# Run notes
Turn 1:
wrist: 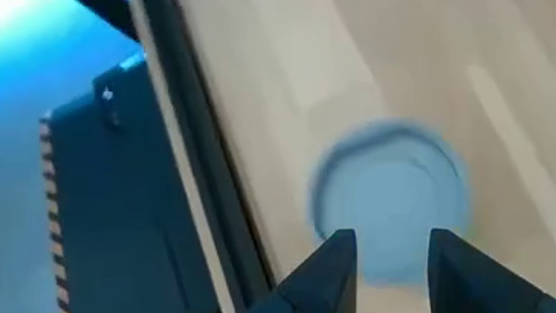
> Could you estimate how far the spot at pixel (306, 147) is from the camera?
29.3 cm
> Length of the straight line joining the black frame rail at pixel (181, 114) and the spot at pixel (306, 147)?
8.3 cm
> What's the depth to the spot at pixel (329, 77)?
30.0 cm
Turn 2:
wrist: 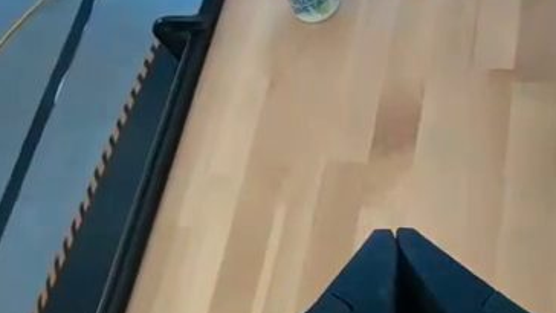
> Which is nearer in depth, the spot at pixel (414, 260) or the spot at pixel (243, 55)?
The spot at pixel (414, 260)
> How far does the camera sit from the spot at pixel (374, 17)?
59.8 cm
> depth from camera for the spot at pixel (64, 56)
210.3 cm
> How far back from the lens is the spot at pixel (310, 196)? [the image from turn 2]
53.7 cm
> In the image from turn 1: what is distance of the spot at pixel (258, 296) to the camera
26.9 cm
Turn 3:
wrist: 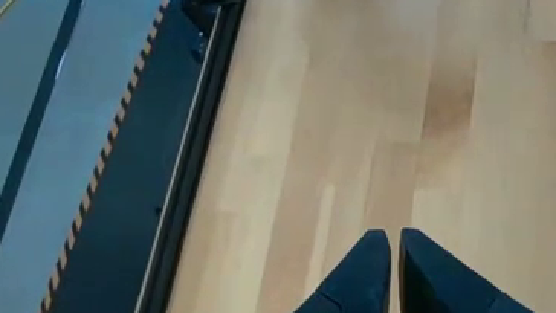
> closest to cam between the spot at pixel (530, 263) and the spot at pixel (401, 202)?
The spot at pixel (530, 263)
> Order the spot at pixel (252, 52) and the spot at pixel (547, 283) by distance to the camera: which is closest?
The spot at pixel (547, 283)
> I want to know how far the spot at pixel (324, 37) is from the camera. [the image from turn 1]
30.9 cm
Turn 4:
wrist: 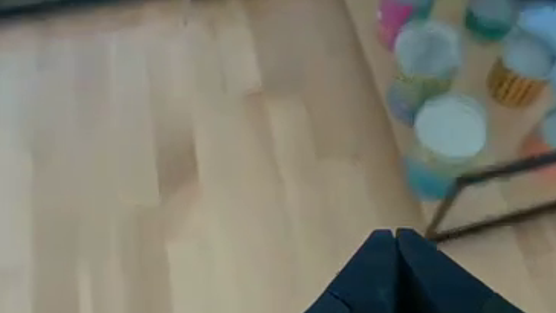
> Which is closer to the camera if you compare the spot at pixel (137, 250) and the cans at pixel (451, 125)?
The cans at pixel (451, 125)
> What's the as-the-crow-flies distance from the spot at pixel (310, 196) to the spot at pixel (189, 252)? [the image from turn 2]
15.1 cm
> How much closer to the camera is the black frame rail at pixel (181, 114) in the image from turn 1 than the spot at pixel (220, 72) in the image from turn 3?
28.8 cm
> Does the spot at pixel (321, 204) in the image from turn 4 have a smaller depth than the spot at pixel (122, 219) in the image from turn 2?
Yes
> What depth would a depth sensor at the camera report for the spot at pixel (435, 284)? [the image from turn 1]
9.3 cm
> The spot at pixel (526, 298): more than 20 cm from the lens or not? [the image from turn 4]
Yes
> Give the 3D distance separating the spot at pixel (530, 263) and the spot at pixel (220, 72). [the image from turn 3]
40.0 cm
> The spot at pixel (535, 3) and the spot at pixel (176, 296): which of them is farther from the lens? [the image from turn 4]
The spot at pixel (535, 3)
